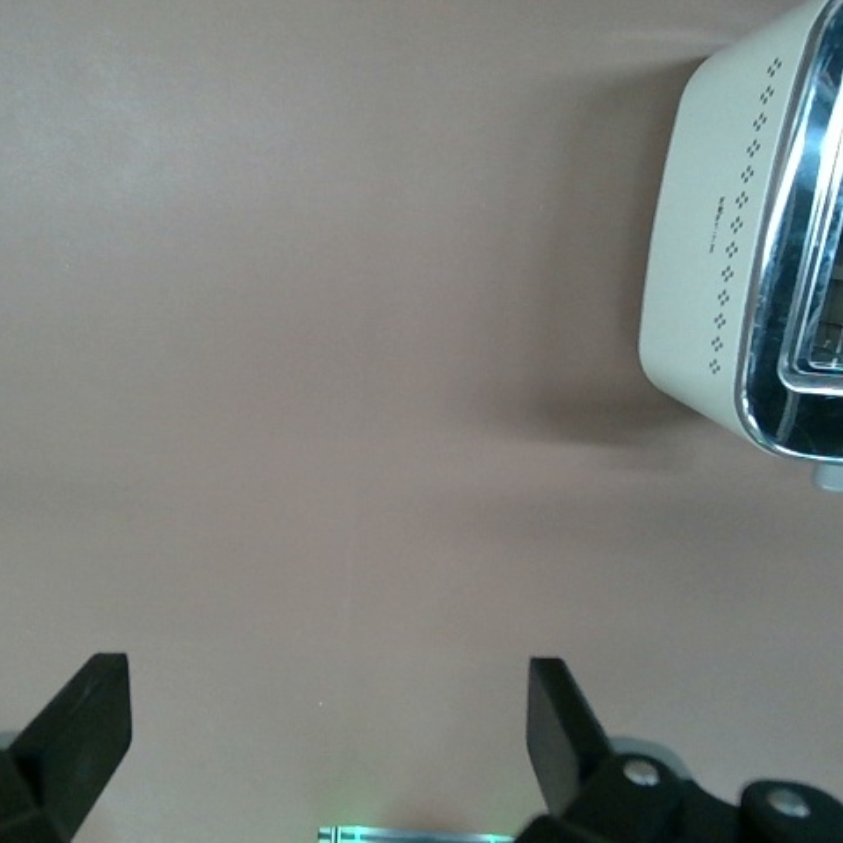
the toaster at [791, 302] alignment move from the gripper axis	22.5cm to the right; 10.0cm up.
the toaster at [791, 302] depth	34.9cm.
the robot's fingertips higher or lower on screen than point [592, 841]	Higher.
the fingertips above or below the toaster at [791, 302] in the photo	Below.
